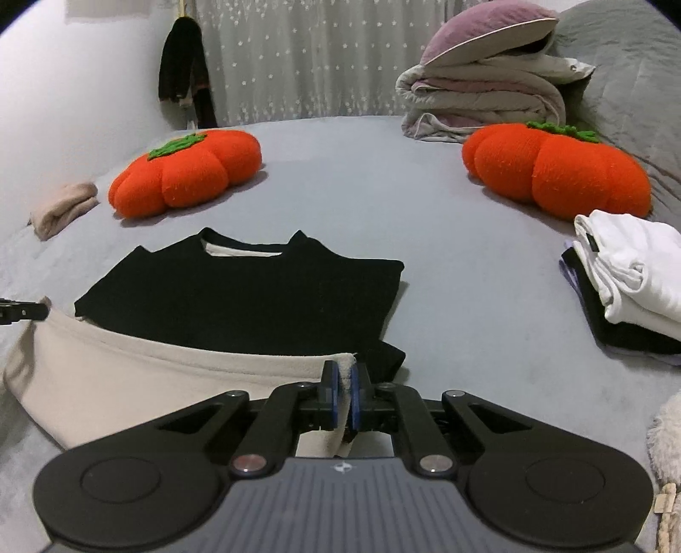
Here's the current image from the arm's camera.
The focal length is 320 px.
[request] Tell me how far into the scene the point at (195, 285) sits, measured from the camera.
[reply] Its depth is about 32.9 cm.
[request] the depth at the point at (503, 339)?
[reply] Close to 24.9 cm.
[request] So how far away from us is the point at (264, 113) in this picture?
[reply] Depth: 223.1 cm.
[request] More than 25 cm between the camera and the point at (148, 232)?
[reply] yes
